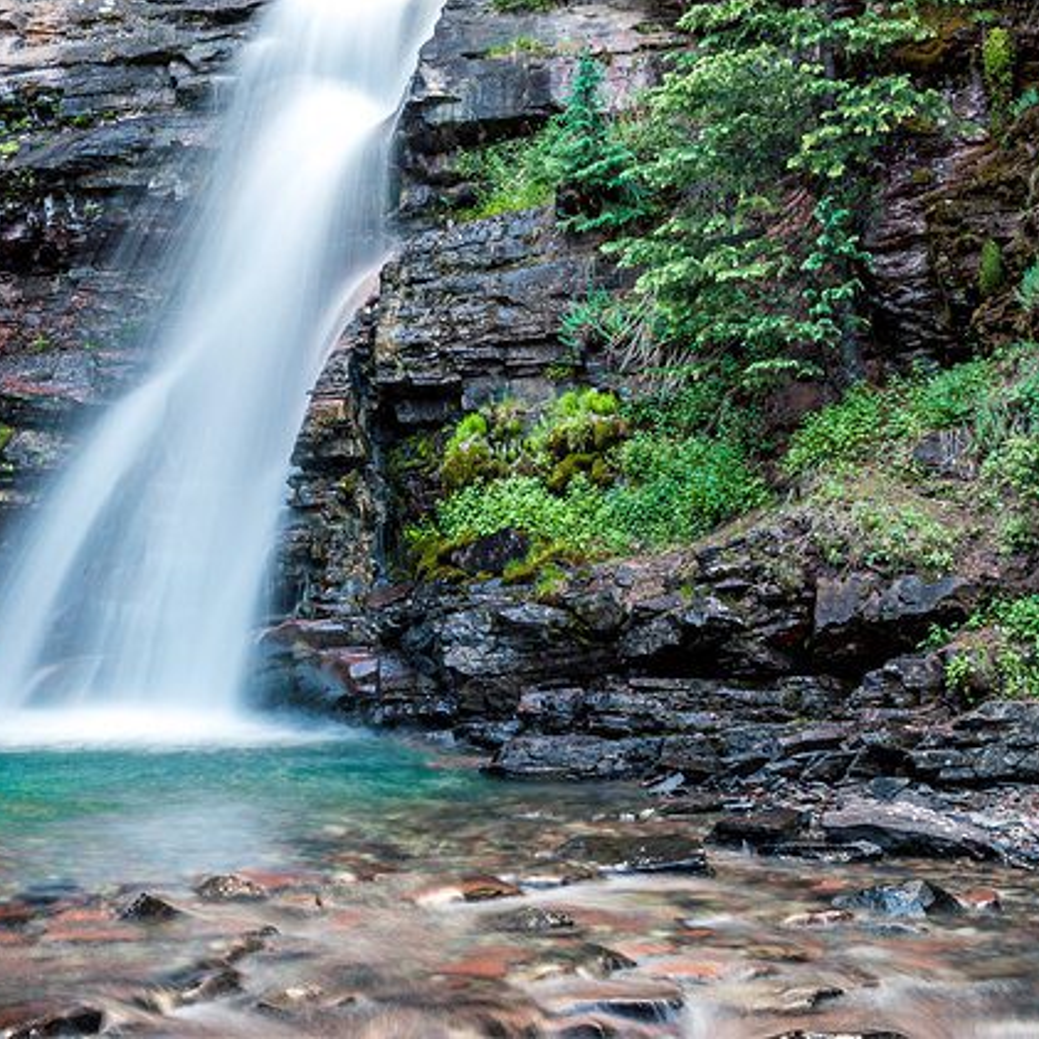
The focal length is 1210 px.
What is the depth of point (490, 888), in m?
6.219
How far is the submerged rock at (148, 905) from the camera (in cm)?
575.0
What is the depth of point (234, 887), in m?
6.203
